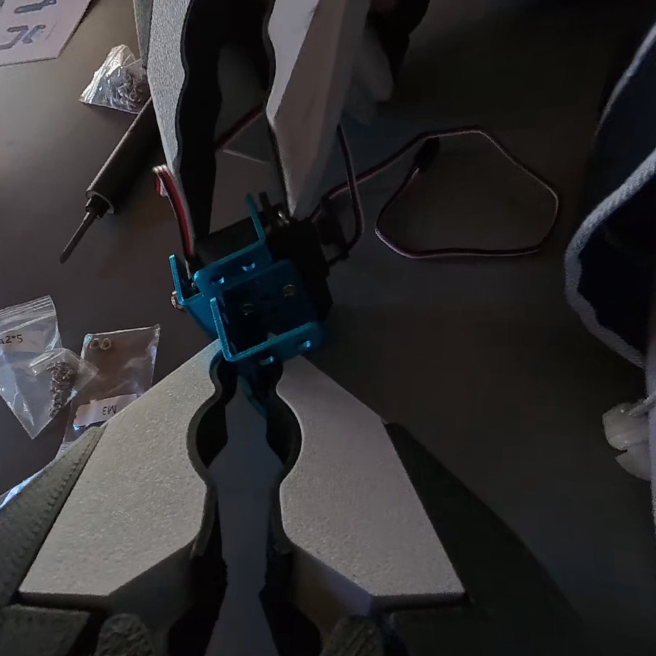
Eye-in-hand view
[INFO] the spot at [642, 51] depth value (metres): 0.116
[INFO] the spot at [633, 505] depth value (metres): 0.137
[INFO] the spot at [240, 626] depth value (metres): 0.128
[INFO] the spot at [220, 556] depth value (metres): 0.138
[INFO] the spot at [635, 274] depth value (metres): 0.115
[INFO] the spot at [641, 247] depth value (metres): 0.106
